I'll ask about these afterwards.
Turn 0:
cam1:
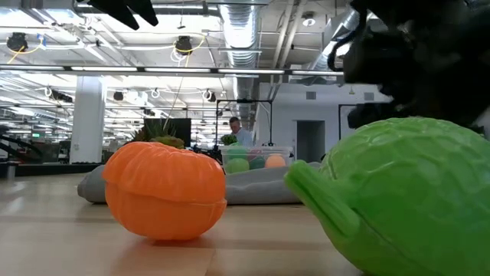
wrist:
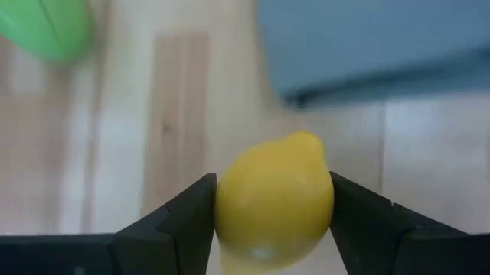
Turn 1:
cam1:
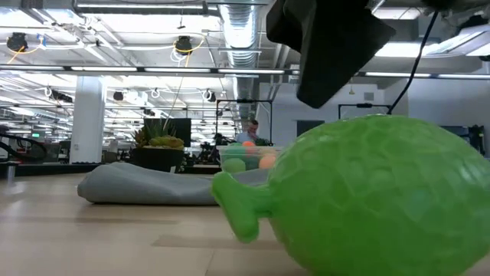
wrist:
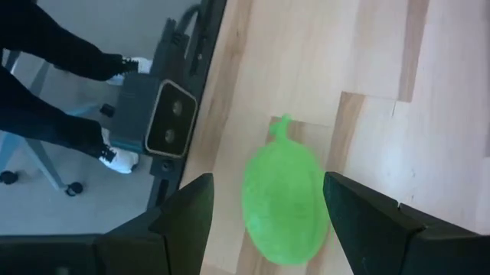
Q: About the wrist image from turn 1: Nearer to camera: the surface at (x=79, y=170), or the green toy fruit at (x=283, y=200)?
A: green toy fruit at (x=283, y=200)
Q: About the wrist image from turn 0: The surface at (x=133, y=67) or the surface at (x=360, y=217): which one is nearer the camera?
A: surface at (x=360, y=217)
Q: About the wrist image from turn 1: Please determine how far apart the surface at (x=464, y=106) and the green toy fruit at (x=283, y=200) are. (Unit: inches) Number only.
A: 5.1
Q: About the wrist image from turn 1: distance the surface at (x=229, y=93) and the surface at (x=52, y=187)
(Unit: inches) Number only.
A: 47.0
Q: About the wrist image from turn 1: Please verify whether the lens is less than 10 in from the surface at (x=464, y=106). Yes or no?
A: Yes.
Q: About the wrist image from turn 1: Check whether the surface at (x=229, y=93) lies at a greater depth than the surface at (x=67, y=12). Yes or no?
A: No.
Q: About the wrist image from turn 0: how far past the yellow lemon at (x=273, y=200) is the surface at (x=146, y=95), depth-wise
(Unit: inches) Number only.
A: 3.1
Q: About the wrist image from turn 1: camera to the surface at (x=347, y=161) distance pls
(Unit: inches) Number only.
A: 6.4
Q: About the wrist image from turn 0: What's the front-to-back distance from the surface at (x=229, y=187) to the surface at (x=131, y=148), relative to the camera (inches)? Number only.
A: 2.9
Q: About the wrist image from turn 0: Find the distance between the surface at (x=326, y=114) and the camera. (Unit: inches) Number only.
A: 5.0
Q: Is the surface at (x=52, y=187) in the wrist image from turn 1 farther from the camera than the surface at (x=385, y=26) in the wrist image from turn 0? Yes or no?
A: Yes.
